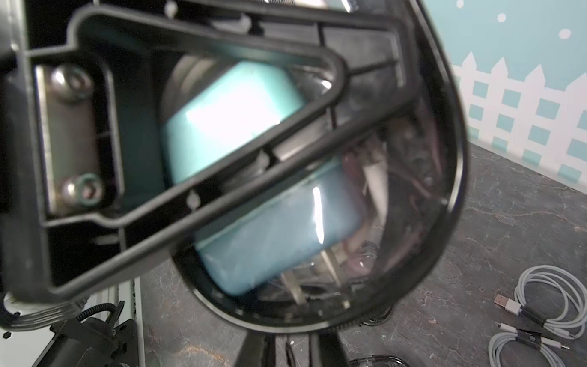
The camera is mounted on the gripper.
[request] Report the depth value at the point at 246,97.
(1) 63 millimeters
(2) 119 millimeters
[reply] 1
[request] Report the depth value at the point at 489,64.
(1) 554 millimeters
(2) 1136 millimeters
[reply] 1
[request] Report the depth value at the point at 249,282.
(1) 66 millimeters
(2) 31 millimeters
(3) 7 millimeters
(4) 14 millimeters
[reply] 1
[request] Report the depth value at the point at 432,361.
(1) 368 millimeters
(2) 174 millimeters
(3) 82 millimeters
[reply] 1
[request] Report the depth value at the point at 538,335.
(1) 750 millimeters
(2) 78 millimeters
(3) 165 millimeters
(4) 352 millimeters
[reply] 4
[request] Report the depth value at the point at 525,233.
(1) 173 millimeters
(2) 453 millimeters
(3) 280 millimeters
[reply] 2
